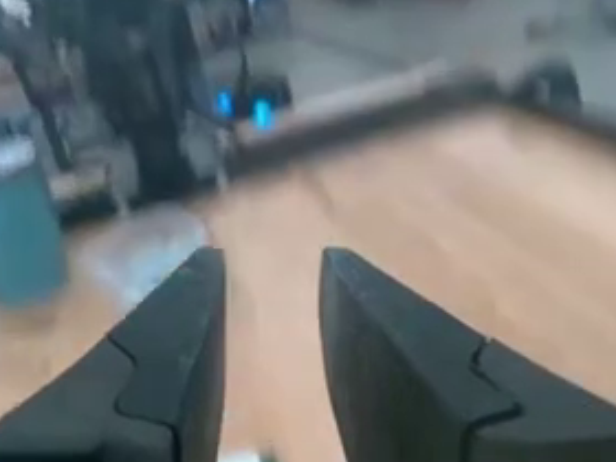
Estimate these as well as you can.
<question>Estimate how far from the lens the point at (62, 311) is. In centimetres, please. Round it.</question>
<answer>The camera is 58 centimetres from the point at (62, 311).</answer>
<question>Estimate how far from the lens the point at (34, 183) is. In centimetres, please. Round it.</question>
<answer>The camera is 58 centimetres from the point at (34, 183).</answer>
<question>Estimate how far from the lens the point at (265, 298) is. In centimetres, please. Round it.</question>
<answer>The camera is 53 centimetres from the point at (265, 298).</answer>
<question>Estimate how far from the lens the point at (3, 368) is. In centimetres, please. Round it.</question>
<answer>The camera is 51 centimetres from the point at (3, 368).</answer>
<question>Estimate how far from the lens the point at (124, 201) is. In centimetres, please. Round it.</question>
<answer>The camera is 74 centimetres from the point at (124, 201).</answer>
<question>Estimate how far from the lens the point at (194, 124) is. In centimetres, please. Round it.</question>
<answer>The camera is 78 centimetres from the point at (194, 124).</answer>
